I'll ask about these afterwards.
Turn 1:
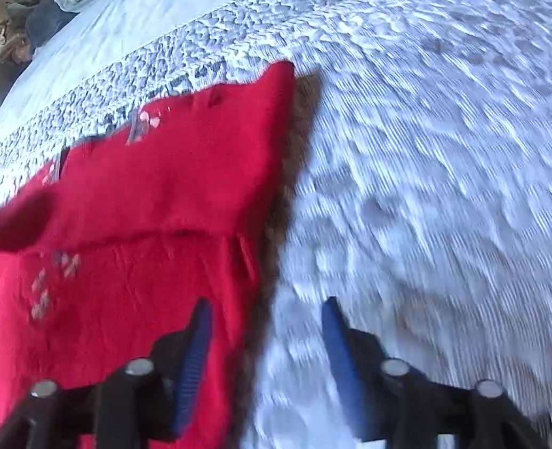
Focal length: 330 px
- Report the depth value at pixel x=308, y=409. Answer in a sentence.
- As far as I can tell, pixel x=308, y=409 is 127 mm from the camera.
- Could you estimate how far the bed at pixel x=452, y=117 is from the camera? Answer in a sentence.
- The picture puts the bed at pixel x=452, y=117 at a depth of 168 mm.
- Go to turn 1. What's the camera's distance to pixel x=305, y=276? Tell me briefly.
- Looking through the camera, pixel x=305, y=276 is about 164 mm away.
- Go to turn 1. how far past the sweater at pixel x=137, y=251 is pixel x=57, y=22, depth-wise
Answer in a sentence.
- The additional distance from the camera to pixel x=57, y=22, beyond the sweater at pixel x=137, y=251, is 669 mm.
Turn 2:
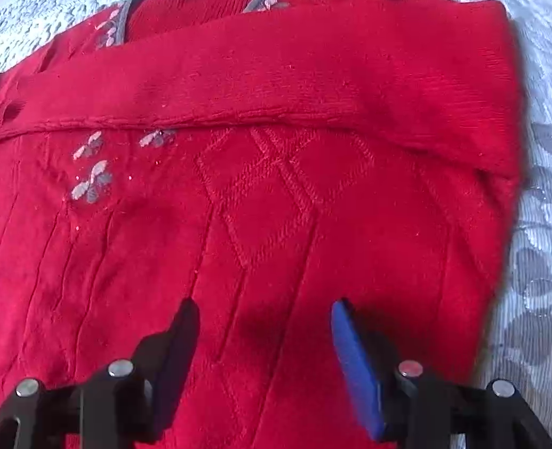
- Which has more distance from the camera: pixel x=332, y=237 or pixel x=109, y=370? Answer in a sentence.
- As for pixel x=109, y=370 and pixel x=332, y=237, the farther away is pixel x=332, y=237.
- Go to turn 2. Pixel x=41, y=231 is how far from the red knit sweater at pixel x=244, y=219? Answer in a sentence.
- The segment joining the red knit sweater at pixel x=244, y=219 and pixel x=41, y=231 has a length of 136 mm.
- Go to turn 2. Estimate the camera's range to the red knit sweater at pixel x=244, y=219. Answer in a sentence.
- The red knit sweater at pixel x=244, y=219 appears at a camera distance of 150 mm.
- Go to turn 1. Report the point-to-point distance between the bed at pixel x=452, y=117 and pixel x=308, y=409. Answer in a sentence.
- The Euclidean distance from the bed at pixel x=452, y=117 to pixel x=308, y=409 measures 176 mm.
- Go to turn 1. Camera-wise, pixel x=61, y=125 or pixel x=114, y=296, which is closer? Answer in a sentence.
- Of pixel x=61, y=125 and pixel x=114, y=296, the one in front from the camera's view is pixel x=114, y=296.
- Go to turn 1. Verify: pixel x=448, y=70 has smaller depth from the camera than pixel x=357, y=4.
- Yes
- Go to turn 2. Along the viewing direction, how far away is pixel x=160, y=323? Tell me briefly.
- The camera is separated from pixel x=160, y=323 by 138 mm.
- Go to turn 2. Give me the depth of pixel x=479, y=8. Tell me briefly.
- Pixel x=479, y=8 is at a depth of 153 mm.
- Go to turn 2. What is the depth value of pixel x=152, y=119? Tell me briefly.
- The distance from the camera to pixel x=152, y=119 is 180 mm.
